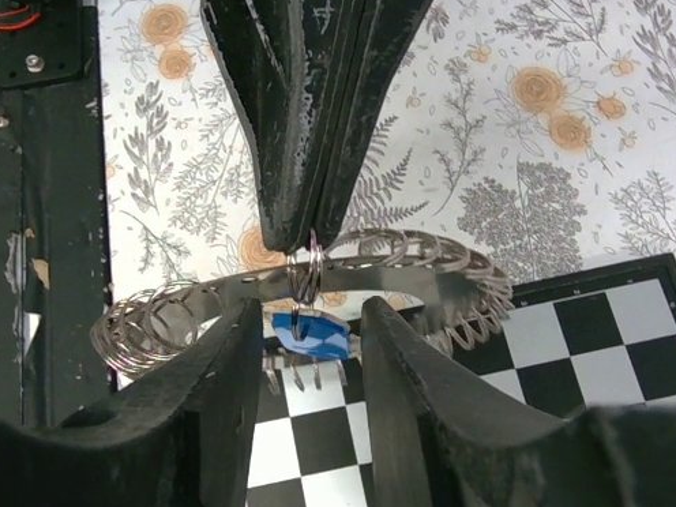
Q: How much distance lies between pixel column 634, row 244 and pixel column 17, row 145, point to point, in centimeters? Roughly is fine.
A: About 46 cm, straight-line.
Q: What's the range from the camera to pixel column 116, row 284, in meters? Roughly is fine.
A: Looks like 0.41 m.
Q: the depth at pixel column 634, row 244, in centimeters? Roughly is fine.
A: Its depth is about 42 cm.
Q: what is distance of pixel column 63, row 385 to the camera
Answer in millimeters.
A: Estimated at 395 mm.
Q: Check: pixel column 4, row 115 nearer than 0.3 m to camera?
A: No.
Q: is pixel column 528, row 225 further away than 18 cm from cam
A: Yes.
